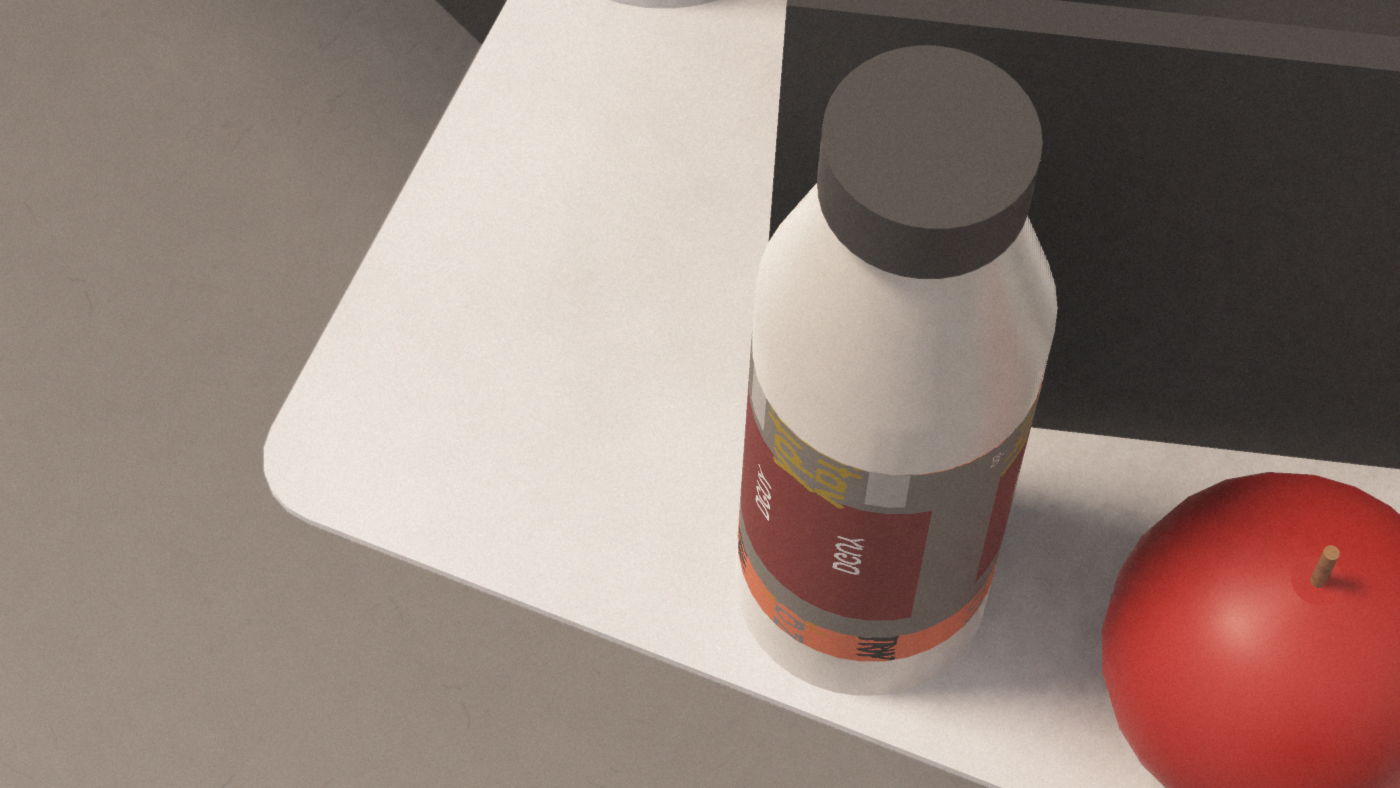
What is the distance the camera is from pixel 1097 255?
0.479 m

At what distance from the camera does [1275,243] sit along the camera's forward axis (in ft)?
1.539

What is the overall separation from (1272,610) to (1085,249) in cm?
6.7

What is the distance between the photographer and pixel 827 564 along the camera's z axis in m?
0.463

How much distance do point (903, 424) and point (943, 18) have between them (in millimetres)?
61

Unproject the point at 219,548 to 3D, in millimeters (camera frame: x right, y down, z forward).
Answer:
(-211, 68, 1267)

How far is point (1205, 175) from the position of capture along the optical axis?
0.455 m

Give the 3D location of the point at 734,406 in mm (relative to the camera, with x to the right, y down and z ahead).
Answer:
(6, 2, 533)

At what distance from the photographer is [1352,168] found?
1.471 feet

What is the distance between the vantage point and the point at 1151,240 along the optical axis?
47.3cm

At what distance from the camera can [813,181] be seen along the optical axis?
46.9 centimetres

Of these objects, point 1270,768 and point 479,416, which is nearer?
point 1270,768

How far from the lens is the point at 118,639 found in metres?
1.245

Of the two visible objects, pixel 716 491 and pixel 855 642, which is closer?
pixel 855 642

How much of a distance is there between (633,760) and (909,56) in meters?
0.850

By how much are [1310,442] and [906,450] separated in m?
0.128

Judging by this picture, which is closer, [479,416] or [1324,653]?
[1324,653]

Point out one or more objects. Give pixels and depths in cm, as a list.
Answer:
- bottle (894, 375): 41.3 cm
